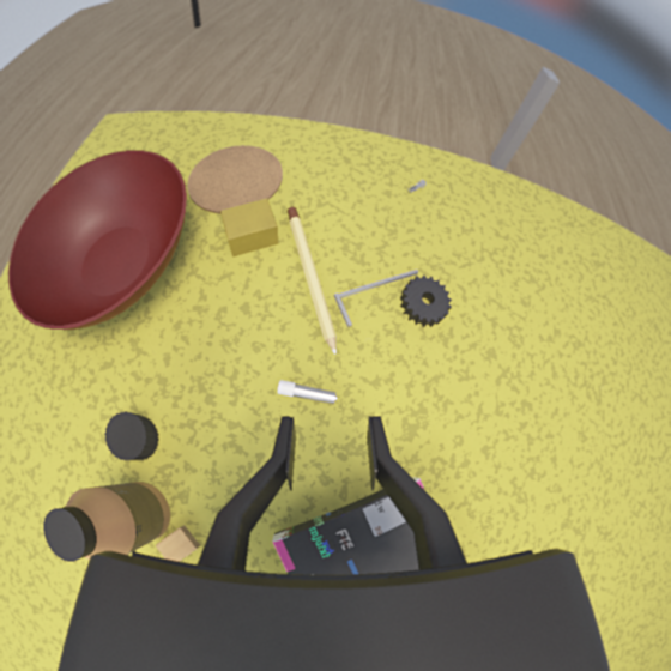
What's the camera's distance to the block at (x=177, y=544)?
about 8.1 in

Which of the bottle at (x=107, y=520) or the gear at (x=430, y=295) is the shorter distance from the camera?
the bottle

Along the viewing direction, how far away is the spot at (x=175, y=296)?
about 11.1 in

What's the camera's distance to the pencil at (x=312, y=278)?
about 11.4 in

